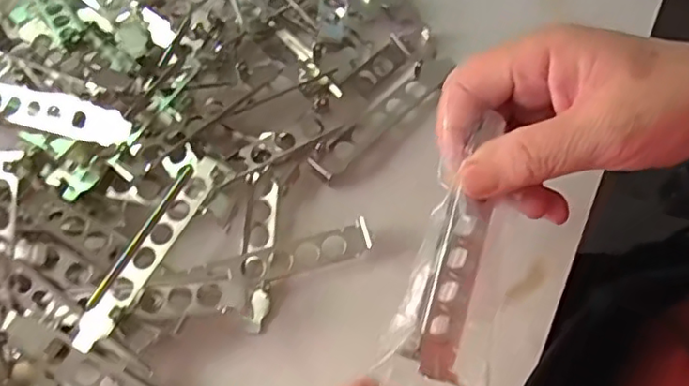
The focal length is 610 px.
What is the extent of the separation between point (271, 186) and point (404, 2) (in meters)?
0.164

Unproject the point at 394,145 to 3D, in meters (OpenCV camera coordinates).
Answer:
(0.031, -0.029, 0.379)

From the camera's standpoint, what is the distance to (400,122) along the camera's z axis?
1.259 ft

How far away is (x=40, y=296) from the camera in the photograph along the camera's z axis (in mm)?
322

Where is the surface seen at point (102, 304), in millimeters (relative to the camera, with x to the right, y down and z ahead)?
(-125, 58, 315)

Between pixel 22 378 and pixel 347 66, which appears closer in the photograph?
pixel 22 378

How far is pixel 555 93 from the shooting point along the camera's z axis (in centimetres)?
27.2

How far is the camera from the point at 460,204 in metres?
0.268

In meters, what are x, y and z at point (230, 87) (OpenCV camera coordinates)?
(-0.071, -0.066, 0.380)

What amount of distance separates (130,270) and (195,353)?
56mm

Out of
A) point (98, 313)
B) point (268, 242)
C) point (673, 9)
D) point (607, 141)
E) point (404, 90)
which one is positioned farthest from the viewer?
point (673, 9)

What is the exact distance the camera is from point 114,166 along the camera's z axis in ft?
1.121

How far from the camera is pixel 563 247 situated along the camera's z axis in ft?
1.101

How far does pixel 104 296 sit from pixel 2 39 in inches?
7.85

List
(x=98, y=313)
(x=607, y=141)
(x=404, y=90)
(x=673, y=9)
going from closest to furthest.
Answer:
(x=607, y=141) → (x=98, y=313) → (x=404, y=90) → (x=673, y=9)

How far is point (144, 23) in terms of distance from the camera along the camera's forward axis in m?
0.399

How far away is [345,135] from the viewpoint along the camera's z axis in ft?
1.223

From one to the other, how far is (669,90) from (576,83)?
0.036 meters

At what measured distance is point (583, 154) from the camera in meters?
0.255

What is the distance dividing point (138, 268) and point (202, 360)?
0.195ft

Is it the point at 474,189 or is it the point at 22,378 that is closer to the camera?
the point at 474,189

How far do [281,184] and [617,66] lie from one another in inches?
7.37

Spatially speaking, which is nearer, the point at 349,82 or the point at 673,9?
the point at 349,82
